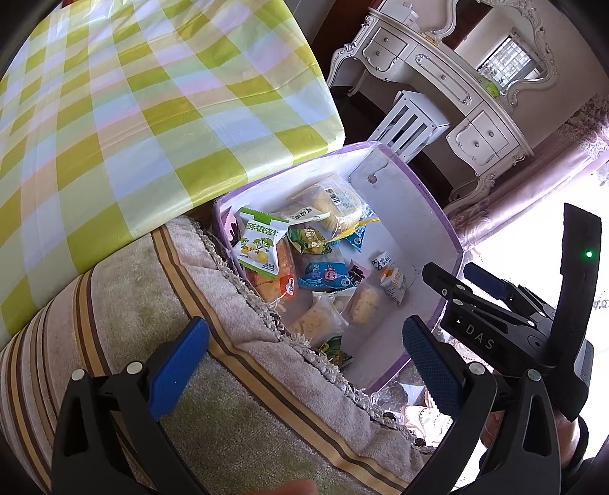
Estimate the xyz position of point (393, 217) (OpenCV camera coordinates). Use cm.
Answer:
(16.5, -6.8, 41.6)

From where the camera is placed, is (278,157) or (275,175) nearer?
(278,157)

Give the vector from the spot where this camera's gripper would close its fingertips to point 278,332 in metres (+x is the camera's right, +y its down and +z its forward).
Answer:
(-0.017, 0.014, 0.008)

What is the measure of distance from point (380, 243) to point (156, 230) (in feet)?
1.187

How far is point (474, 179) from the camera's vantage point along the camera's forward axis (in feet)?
4.289

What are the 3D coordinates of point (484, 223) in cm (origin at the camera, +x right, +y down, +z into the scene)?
(87.4, -14.8, 89.4)

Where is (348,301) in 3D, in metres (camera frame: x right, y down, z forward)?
(0.064, 0.071, 0.339)

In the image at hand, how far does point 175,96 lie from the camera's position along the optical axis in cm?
19.9

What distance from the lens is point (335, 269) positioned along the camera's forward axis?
30.7 centimetres

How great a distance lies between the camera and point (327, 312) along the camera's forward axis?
282 mm

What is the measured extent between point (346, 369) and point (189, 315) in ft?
0.797

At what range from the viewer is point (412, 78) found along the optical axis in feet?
3.528

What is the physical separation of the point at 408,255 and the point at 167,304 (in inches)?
16.59

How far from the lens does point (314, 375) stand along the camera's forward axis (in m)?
0.113

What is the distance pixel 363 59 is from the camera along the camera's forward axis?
0.986m

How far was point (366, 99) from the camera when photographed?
1.527 m

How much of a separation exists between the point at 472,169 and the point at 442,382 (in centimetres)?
132.8

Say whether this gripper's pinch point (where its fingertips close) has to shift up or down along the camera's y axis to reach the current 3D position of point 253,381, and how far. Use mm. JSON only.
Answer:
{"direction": "down", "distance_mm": 23}

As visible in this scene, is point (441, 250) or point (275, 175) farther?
point (441, 250)

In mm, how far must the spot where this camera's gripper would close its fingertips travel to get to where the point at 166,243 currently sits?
111

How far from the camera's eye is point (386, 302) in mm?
367

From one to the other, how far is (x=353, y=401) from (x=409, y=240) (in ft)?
1.181

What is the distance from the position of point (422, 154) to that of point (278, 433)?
73.92 inches

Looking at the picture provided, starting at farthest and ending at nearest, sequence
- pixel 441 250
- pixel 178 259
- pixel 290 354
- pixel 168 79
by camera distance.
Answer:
pixel 441 250, pixel 168 79, pixel 178 259, pixel 290 354

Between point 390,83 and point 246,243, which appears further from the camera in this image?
point 390,83

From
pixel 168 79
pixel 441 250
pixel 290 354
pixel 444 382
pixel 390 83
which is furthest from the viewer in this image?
pixel 390 83

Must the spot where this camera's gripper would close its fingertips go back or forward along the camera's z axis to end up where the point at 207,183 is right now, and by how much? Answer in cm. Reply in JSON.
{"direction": "forward", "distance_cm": 4.9}
